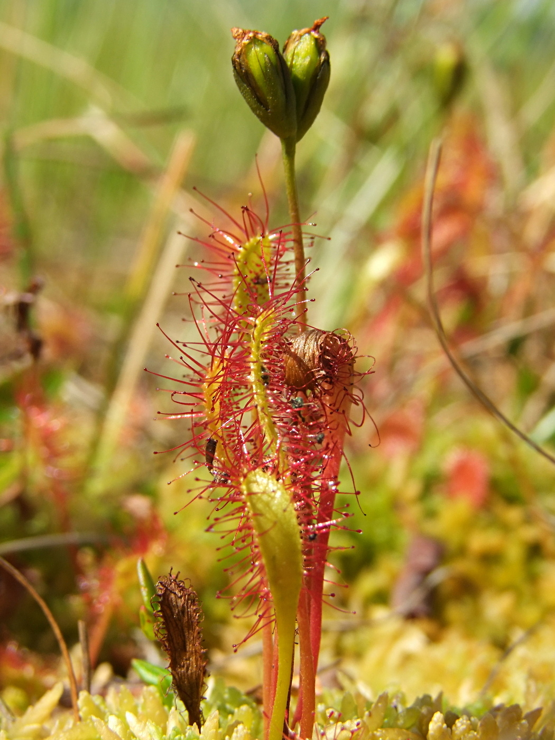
How far off is the red plant stem at pixel [326, 499] from whoever took this picture?
Roughly 6.1cm from the viewpoint.

For the log: distance between the small green leaf at pixel [146, 585] and the red plant stem at pixel [326, 499]?
Somewhere around 1.4cm.

